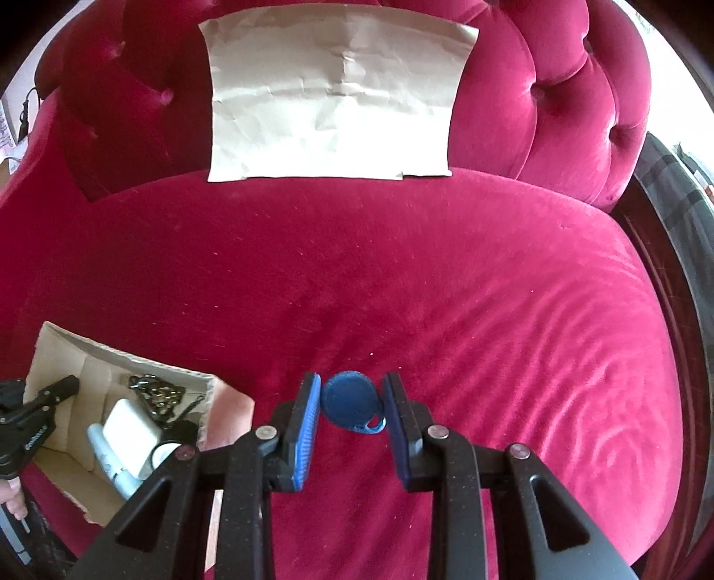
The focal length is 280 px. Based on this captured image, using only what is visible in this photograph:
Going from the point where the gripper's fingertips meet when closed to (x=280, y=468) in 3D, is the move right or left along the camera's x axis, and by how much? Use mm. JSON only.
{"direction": "left", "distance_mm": 21}

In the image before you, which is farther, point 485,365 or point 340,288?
point 340,288

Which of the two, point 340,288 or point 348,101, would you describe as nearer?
point 340,288

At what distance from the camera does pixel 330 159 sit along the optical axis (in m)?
0.294

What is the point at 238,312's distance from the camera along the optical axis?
8.30 inches

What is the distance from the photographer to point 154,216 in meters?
0.272

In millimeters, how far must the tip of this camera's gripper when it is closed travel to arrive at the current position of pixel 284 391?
77

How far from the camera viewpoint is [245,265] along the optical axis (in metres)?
0.232

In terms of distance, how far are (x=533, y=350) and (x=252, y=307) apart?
0.241 metres

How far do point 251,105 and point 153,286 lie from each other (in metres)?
0.246

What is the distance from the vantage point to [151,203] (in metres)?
0.287

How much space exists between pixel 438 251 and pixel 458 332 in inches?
3.19

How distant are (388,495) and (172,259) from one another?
11.34 inches

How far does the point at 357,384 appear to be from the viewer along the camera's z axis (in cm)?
12.6

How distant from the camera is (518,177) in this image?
33.4 centimetres

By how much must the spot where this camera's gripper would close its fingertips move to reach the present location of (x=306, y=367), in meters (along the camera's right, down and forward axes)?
(-0.035, 0.005, 0.063)

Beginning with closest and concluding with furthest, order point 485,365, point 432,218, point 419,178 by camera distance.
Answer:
point 485,365 < point 432,218 < point 419,178

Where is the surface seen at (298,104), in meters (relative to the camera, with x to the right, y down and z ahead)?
(-0.067, -0.251, 0.262)

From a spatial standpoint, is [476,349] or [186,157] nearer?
[476,349]

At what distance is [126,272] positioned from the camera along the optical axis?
0.229m

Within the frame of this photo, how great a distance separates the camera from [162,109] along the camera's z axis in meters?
0.248

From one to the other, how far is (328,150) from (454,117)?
172 millimetres

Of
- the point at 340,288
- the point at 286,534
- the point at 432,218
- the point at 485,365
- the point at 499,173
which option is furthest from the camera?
the point at 499,173

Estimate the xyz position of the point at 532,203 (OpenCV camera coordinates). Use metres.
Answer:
(0.238, -0.140, 0.288)

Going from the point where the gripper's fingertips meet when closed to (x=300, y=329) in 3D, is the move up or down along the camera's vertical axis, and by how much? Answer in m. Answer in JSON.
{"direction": "up", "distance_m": 0.021}

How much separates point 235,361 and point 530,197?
1.299ft

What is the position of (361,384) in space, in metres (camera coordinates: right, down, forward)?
(0.004, 0.035, 0.126)
